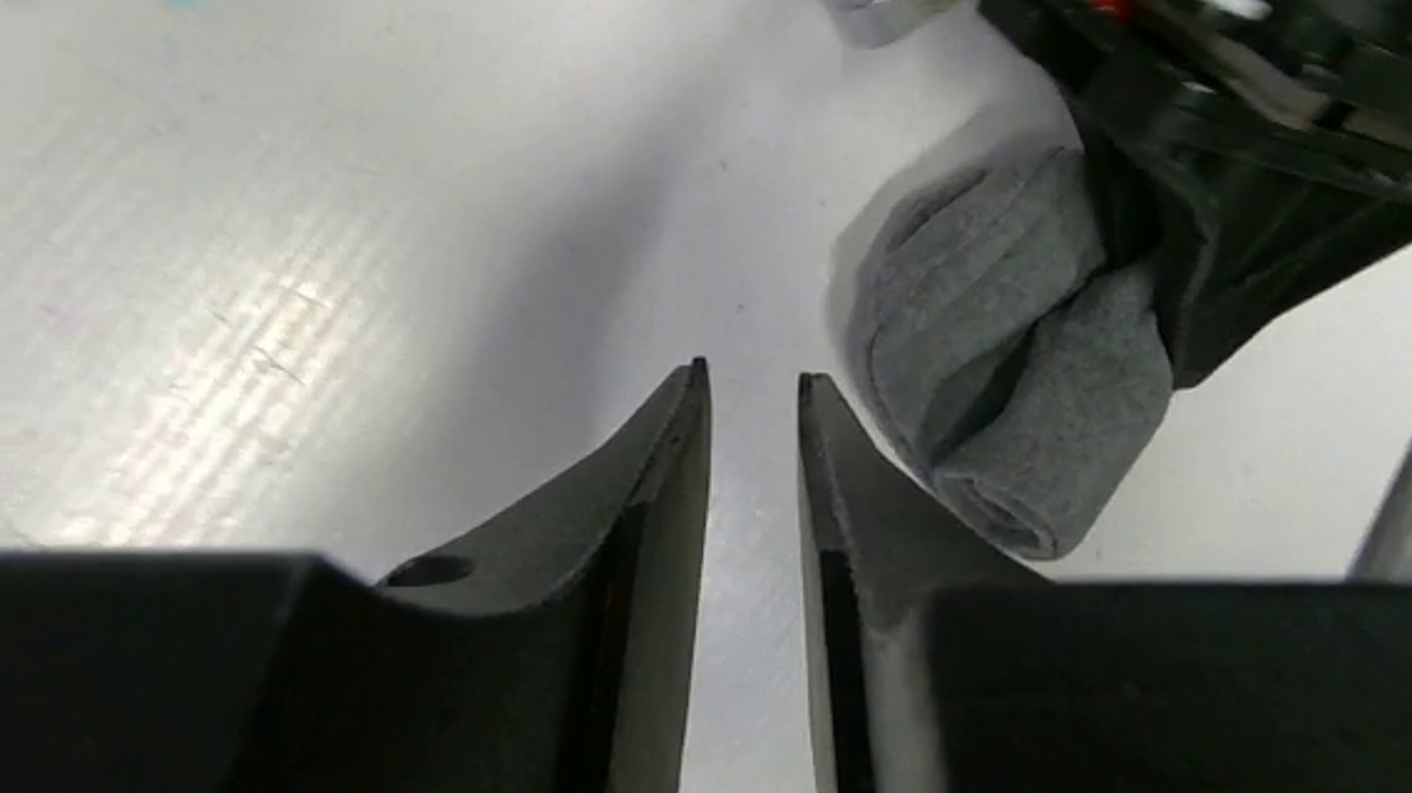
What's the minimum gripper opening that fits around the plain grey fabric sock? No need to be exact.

8 centimetres

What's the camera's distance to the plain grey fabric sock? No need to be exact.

25 centimetres

